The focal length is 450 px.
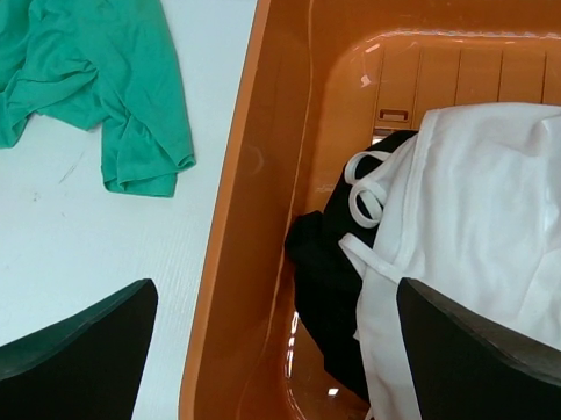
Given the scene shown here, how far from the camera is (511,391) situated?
7.6cm

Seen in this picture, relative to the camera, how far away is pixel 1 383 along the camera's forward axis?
0.068m

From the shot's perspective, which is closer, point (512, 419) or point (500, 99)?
point (512, 419)

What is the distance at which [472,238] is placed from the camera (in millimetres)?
263

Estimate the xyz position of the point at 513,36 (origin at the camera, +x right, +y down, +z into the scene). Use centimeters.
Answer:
(18.8, -13.9, 37.1)

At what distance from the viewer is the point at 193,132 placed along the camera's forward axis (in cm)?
44.3

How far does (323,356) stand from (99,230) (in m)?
0.248

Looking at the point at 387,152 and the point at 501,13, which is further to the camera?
the point at 501,13

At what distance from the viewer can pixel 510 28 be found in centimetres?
36.8

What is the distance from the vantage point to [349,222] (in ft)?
0.990

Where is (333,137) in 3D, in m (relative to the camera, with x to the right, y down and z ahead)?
(0.045, -0.061, 0.390)

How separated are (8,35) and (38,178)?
15.0cm

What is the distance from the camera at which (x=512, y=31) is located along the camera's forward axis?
0.369 m

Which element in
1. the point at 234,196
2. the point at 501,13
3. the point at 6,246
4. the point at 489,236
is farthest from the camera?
the point at 6,246

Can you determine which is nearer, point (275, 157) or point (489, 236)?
point (489, 236)

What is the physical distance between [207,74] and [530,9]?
283mm

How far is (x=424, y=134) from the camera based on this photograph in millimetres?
303

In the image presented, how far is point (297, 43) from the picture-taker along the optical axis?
31.0 centimetres

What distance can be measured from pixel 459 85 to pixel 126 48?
0.310m

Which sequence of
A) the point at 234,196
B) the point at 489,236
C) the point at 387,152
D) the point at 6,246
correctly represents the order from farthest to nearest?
the point at 6,246 > the point at 387,152 > the point at 489,236 > the point at 234,196

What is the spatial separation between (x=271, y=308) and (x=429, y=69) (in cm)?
23.8

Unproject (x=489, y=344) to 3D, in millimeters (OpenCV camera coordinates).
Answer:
(42, 27, 88)

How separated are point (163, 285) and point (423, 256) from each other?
241 mm
